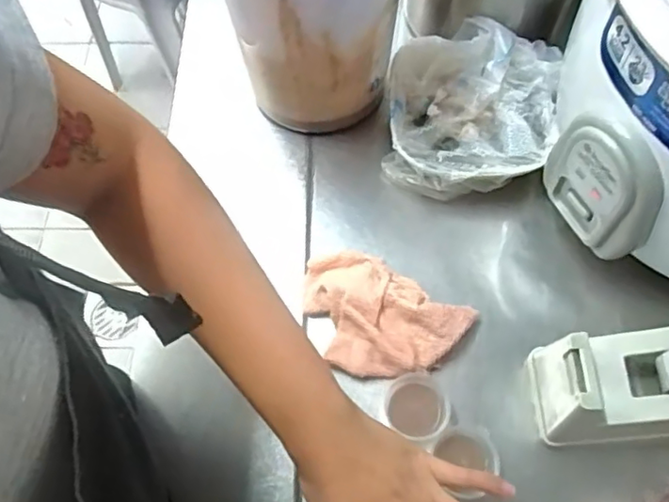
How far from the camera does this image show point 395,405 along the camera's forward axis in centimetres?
47.4

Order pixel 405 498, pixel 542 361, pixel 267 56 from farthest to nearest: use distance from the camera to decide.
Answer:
pixel 267 56 → pixel 542 361 → pixel 405 498

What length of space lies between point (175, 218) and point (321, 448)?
17.0 centimetres

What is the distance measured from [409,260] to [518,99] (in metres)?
0.182

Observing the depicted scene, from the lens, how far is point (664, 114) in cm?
36.8

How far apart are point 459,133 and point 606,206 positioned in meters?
0.157

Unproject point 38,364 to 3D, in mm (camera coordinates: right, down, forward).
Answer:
(-104, 40, 213)

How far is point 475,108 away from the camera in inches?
21.87

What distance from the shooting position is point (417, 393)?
1.564 ft

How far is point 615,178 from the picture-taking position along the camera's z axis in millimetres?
414

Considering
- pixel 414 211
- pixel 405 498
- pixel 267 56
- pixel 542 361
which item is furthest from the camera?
pixel 414 211

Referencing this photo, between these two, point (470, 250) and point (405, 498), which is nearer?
point (405, 498)

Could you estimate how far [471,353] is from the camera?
0.500 m

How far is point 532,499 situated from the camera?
0.462m

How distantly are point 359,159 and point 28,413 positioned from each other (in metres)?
0.439

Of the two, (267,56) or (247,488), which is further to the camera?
(267,56)

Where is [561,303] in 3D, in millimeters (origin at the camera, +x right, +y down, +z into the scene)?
(201, 46, 518)

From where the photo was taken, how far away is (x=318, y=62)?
0.495 m

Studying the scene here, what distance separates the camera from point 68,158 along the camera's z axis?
1.032 ft

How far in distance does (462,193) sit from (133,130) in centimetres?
30.9

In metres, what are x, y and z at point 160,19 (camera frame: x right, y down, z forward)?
(-0.361, -0.482, 1.289)

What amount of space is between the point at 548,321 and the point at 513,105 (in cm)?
20.0

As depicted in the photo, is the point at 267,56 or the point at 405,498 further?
the point at 267,56
